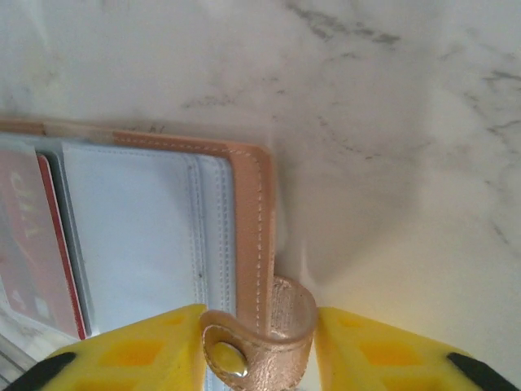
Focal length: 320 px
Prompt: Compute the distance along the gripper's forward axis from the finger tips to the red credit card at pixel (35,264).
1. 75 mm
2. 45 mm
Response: 2.

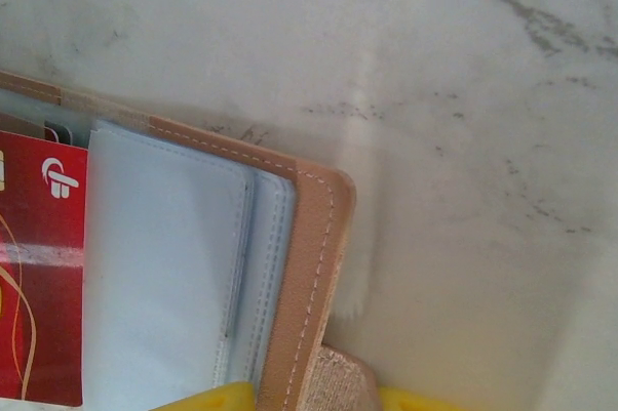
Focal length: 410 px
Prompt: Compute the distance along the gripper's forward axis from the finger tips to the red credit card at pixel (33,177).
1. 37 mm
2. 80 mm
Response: 1.

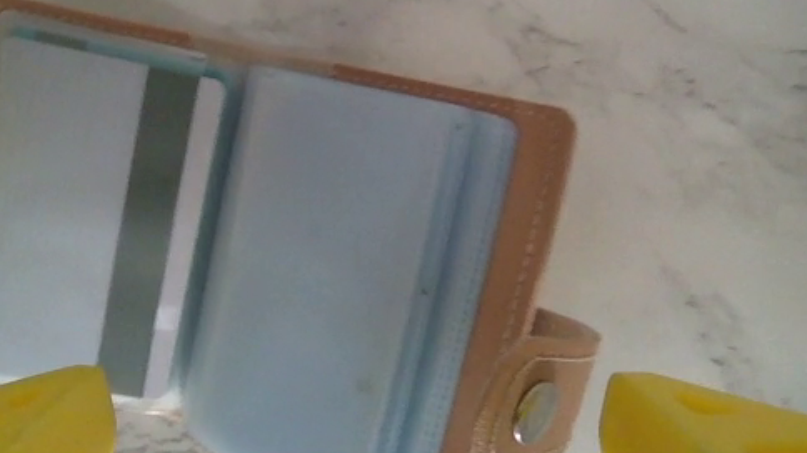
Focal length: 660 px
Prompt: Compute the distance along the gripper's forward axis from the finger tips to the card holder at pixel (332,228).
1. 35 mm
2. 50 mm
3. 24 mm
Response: 2.

